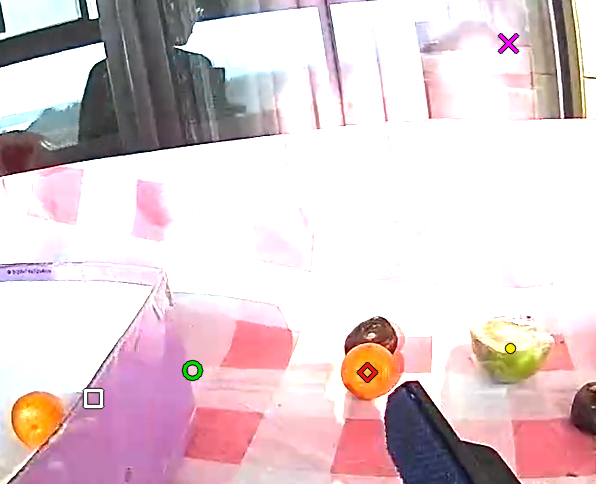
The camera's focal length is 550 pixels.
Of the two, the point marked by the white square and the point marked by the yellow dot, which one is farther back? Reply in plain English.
The point marked by the yellow dot, I'd say.
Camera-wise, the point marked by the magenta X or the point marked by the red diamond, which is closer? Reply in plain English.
I'd say the point marked by the red diamond.
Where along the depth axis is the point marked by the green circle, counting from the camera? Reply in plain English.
435 mm or so.
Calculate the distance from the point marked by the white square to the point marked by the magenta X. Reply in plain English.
About 683 mm apart.
